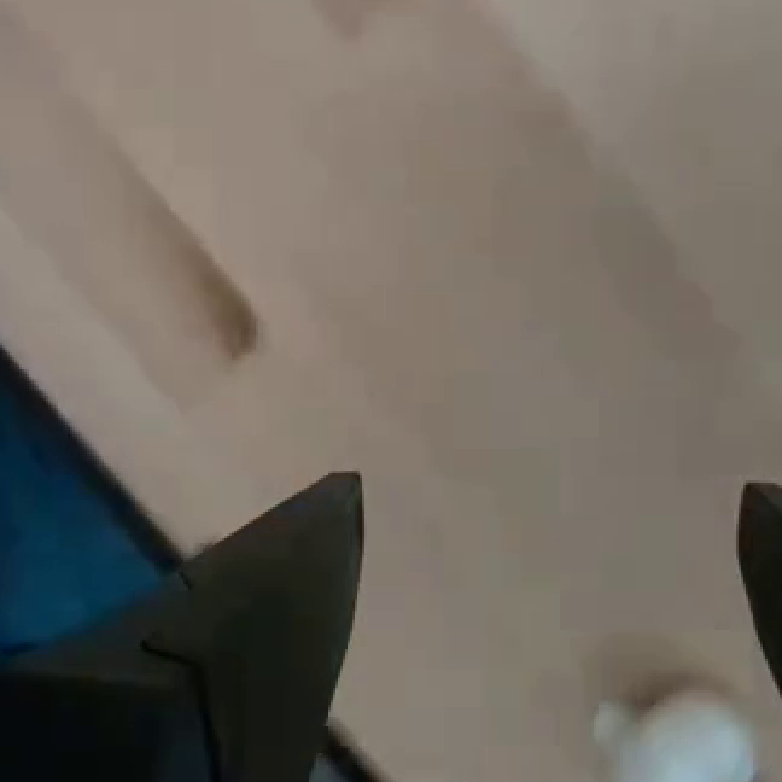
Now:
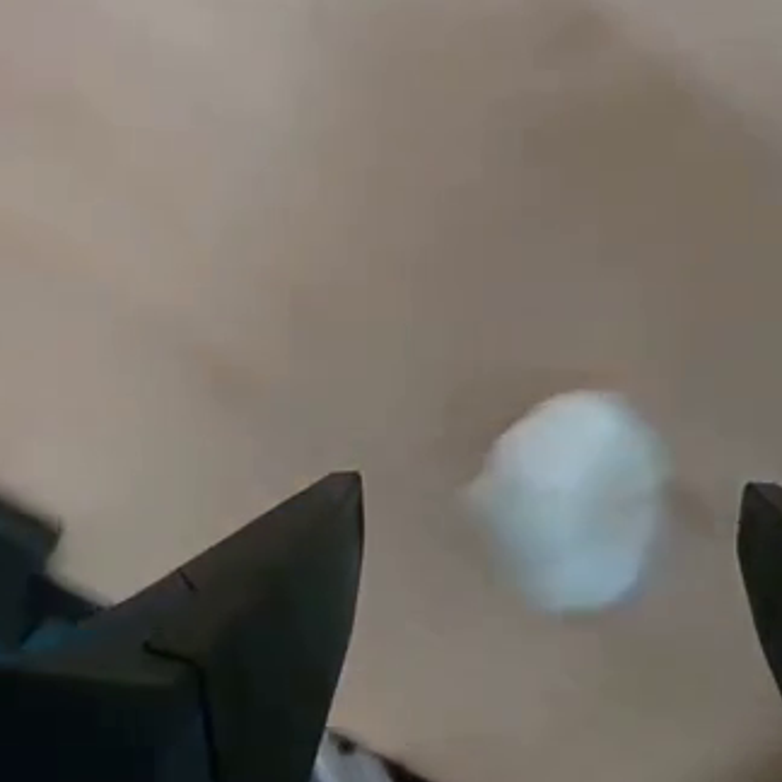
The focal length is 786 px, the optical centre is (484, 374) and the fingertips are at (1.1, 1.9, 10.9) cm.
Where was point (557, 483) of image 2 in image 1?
out of view
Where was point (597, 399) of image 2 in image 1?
[719, 700]
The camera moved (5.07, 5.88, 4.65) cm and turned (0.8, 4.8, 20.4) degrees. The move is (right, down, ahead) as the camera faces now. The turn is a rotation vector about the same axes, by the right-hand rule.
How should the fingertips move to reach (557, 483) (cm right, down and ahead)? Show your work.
In image 1: out of view, so can't triangulate
Depth by eye ≈ 14.2 cm
Right of the camera = (x - centre x) * depth / focal length = (557 - 484) * 14.2 / 786 = 1.3 cm
Down from the camera = (y - centre y) * depth / focal length = (483 - 374) * 14.2 / 786 = 2.0 cm
Offset = (right, down, depth) - fingertips = (1.3, 2.0, 14.2) - (1.1, 1.9, 10.9) = (0.2, 0.1, 3.3) cm
Between the fingers? no
